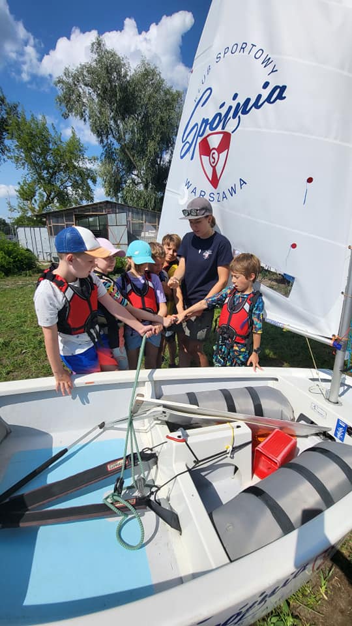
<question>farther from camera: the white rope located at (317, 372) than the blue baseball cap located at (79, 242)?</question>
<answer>Yep.</answer>
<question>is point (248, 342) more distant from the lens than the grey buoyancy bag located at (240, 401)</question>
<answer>Yep.</answer>
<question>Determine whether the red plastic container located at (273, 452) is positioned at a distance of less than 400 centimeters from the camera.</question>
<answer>Yep.</answer>
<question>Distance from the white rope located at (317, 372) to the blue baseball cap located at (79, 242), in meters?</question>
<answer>Approx. 1.610 meters.</answer>
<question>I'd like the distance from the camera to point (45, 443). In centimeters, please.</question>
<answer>Approx. 188.9 centimeters.</answer>
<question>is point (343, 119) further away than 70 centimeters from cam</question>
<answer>Yep.</answer>
